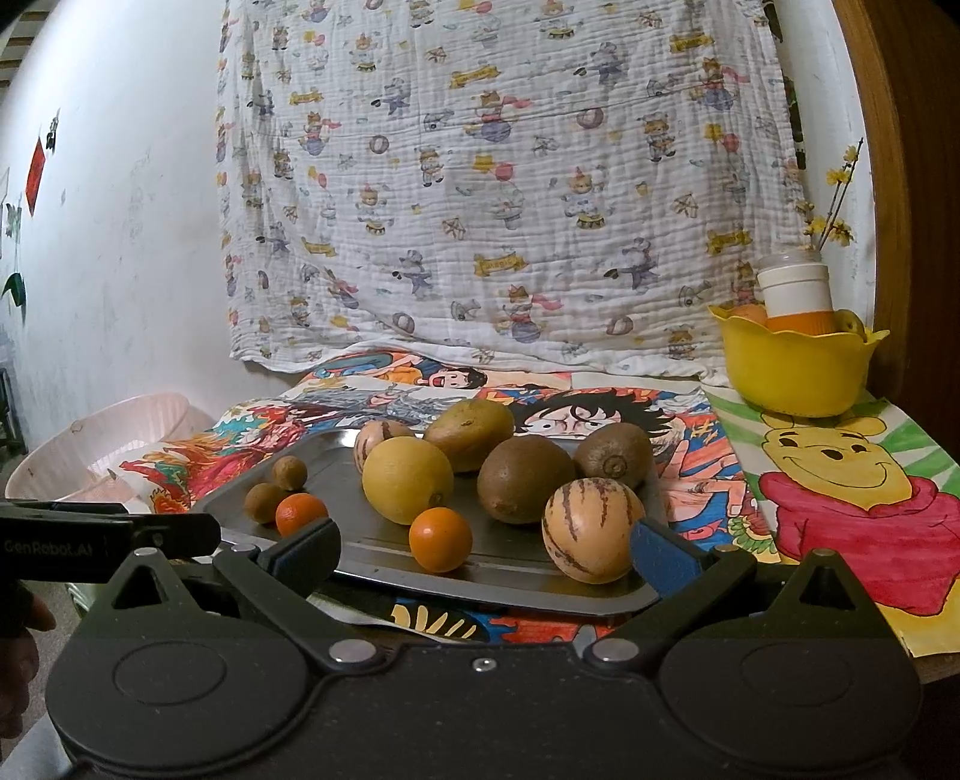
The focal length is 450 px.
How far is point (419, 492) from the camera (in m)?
0.256
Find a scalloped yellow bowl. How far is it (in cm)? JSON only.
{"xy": [788, 372], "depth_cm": 36.8}
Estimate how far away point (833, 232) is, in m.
0.352
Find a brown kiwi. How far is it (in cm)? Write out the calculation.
Pixel: (618, 450)
Opposite edges: (580, 443), (652, 462)
Size in the image = sqrt((652 - 580)^2 + (462 - 443)^2) = 74 px
Real size: about 5.0 cm
Distance = focal length * real size / size in the image = 450 * 5.0 / 74 = 30.4 cm
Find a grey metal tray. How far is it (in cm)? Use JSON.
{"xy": [508, 570], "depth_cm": 23.1}
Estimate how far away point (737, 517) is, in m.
0.227
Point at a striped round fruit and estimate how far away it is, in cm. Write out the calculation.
Pixel: (591, 515)
Opposite edges: (576, 580), (603, 479)
Size in the image = sqrt((603 - 576)^2 + (580 - 479)^2) = 105 px
Real size: about 5.0 cm
Distance = focal length * real size / size in the image = 450 * 5.0 / 105 = 21.4 cm
